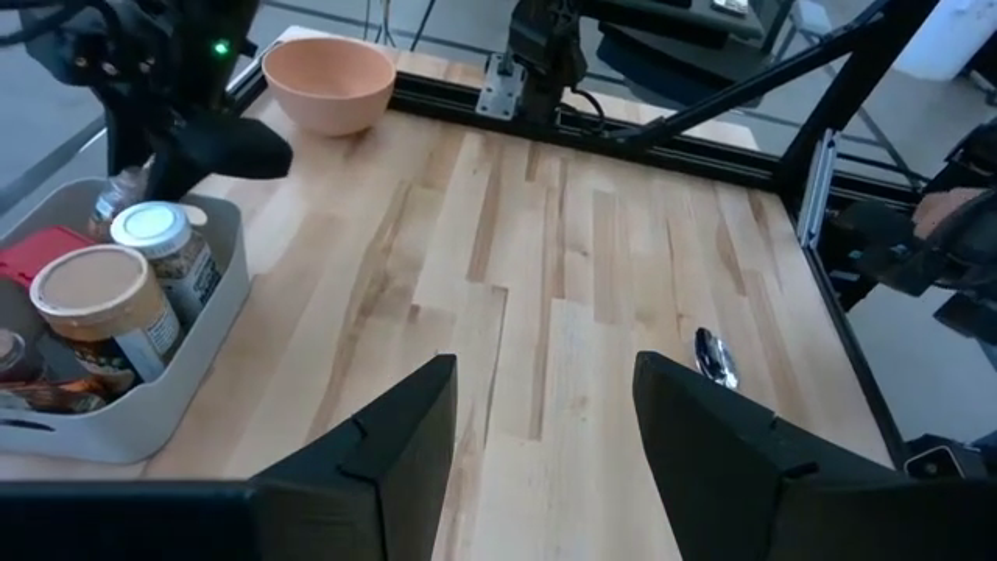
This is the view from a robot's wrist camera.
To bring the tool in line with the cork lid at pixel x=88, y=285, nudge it left.
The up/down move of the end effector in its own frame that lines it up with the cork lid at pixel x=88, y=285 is 45 mm down.
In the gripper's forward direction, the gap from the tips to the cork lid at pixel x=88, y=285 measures 177 mm.
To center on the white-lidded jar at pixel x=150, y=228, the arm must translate left.
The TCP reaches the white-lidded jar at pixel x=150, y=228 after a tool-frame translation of 246 mm to the left, 23 mm down and 229 mm forward.
